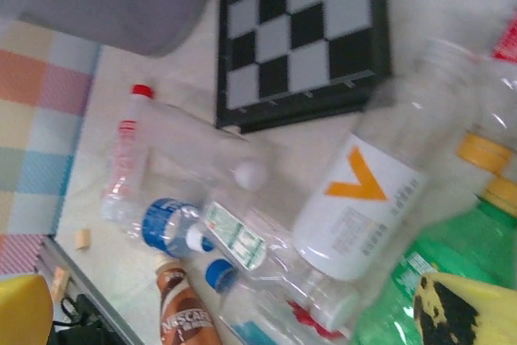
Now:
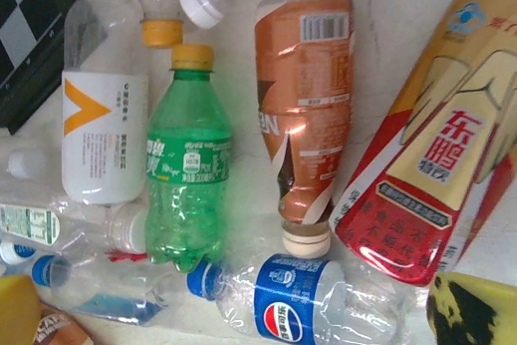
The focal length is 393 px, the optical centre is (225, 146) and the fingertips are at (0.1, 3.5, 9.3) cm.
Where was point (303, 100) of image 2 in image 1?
out of view
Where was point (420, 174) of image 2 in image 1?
out of view
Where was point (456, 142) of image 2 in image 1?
out of view
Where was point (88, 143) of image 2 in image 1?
[347, 216]
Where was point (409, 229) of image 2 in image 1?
out of view
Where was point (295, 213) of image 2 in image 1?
out of view
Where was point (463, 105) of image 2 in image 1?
out of view
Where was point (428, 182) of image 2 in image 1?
out of view
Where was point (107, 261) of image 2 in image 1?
[290, 314]
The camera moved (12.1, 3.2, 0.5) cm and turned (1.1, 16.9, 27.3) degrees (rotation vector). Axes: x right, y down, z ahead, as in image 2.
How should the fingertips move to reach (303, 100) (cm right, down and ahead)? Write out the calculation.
Match in image 1: out of view, so can't triangulate
Estimated depth ≈ 21.8 cm
Right of the camera = (x − centre x) × depth ÷ focal length = (303 − 225) × 21.8 ÷ 393 = 4.3 cm
Down from the camera = (y − centre y) × depth ÷ focal length = (100 − 146) × 21.8 ÷ 393 = -2.6 cm
Offset = (right, down, depth) − fingertips = (4.3, -2.6, 21.8) − (0.1, 3.5, 9.3) = (4.2, -6.1, 12.5) cm
Would the fingertips close on that exact spot? no
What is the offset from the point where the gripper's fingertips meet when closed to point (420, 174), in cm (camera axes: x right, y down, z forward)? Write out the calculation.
Match in image 1: out of view, so can't triangulate
Estimated depth ≈ 18.7 cm
Right of the camera = (x − centre x) × depth ÷ focal length = (420 − 225) × 18.7 ÷ 393 = 9.3 cm
Down from the camera = (y − centre y) × depth ÷ focal length = (174 − 146) × 18.7 ÷ 393 = 1.3 cm
Offset = (right, down, depth) − fingertips = (9.3, 1.3, 18.7) − (0.1, 3.5, 9.3) = (9.2, -2.2, 9.4) cm
Would the fingertips close on that exact spot? no
